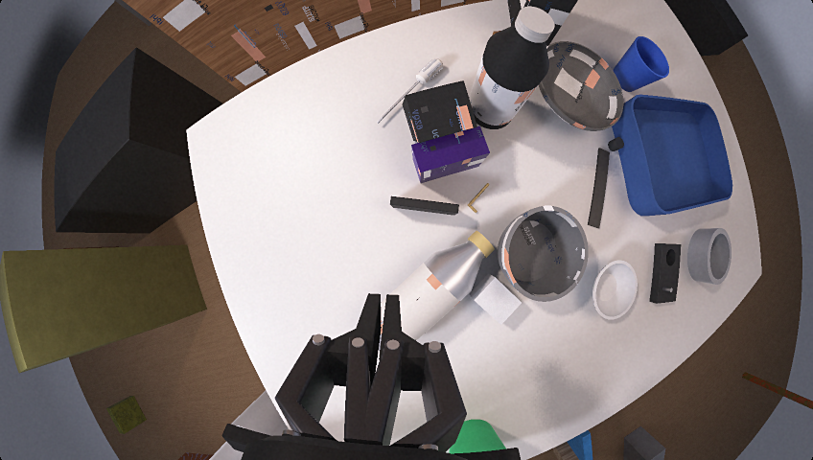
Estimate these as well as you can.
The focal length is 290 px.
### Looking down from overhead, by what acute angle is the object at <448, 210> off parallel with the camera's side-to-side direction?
~7 deg

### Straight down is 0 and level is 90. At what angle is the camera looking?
~3 deg

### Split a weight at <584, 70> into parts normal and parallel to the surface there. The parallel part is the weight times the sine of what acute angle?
~35 deg

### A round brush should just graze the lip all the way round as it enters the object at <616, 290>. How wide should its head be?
~7.2 cm

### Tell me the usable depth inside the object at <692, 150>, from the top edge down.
~5.0 cm

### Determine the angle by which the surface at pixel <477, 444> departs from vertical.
~8 deg

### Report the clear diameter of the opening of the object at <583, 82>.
~13.3 cm

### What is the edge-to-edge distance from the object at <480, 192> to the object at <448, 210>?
~1.5 cm

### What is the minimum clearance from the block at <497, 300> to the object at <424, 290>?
~1.0 cm

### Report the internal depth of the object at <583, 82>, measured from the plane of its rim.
~3.8 cm

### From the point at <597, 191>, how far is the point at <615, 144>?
~7.4 cm

